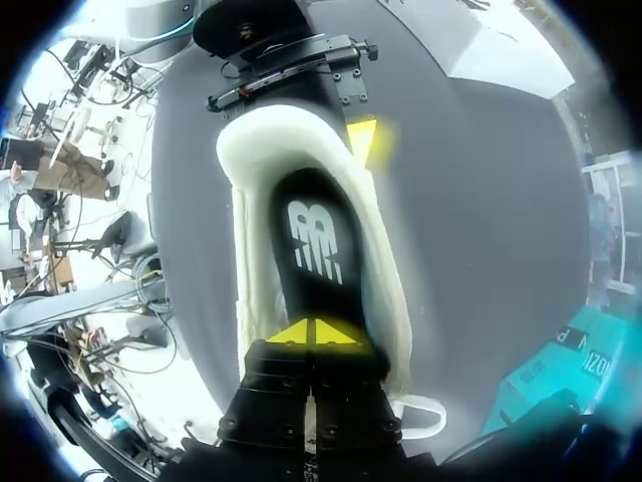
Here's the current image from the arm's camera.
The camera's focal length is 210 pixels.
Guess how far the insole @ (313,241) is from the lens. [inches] About 5.1 in.
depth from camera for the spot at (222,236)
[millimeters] 188 mm from the camera.
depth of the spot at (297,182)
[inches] The spot at (297,182) sits about 4.8 in away.
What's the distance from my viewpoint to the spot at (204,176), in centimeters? Close to 18.8 cm.
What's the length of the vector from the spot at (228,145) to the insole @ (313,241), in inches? About 3.1 in apart.
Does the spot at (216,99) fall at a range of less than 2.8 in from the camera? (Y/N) N.
